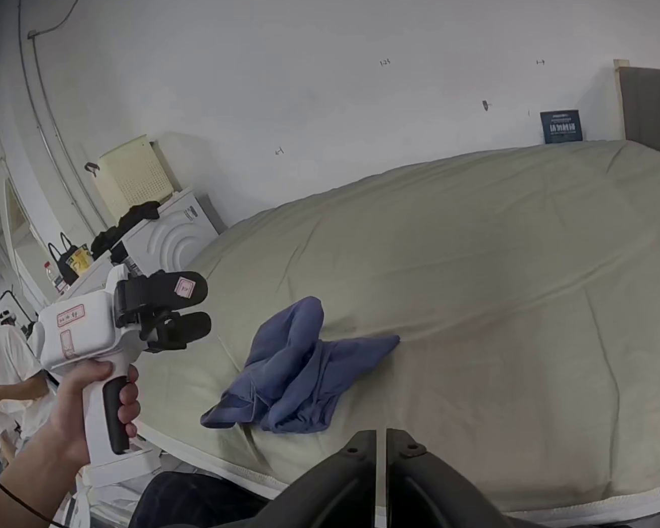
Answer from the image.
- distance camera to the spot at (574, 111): 775 millimeters
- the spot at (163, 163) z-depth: 1737 millimeters
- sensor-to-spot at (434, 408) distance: 270 millimeters
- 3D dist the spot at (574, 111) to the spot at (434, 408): 1282 millimeters
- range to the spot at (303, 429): 314 millimeters
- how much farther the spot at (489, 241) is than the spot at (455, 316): 101 millimeters
